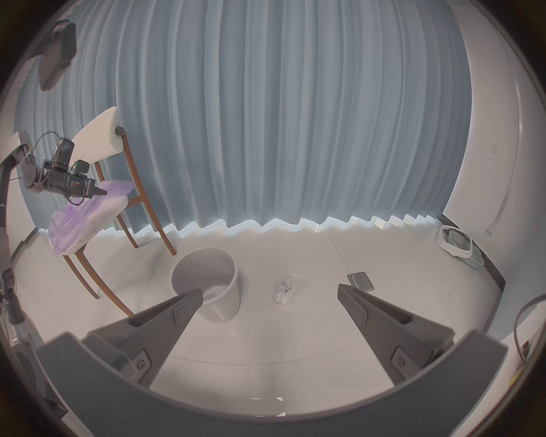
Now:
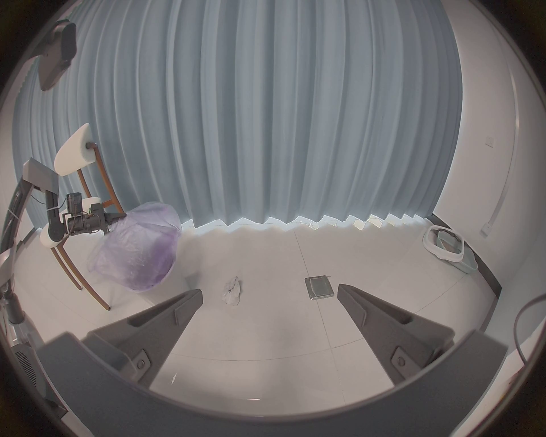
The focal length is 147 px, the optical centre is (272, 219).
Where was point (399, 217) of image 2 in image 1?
[414, 217]
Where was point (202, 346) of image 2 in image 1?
[262, 351]
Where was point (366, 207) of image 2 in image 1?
[389, 208]
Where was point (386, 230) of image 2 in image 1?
[404, 229]
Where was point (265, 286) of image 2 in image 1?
[312, 284]
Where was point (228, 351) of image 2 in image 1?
[290, 351]
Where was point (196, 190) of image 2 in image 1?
[232, 189]
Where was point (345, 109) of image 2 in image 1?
[378, 119]
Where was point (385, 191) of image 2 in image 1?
[405, 193]
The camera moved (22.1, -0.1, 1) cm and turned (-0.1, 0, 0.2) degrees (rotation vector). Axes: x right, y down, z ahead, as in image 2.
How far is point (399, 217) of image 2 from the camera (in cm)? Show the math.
Match in image 1: (414, 217)
Lens distortion: too large to triangulate
Depth by eye ~ 101.7 cm
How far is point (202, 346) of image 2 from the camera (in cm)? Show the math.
Match in image 1: (262, 351)
Lens distortion: too large to triangulate
Depth by eye ~ 40.3 cm
